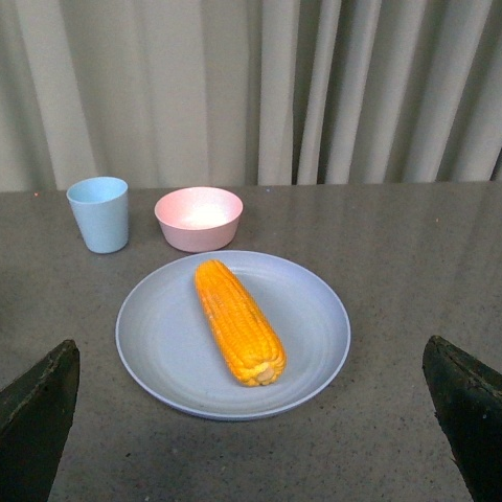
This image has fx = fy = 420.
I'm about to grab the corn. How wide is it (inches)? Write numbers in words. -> two inches
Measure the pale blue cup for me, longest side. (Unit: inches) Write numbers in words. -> four inches
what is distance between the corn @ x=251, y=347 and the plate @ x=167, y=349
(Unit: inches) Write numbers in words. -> four inches
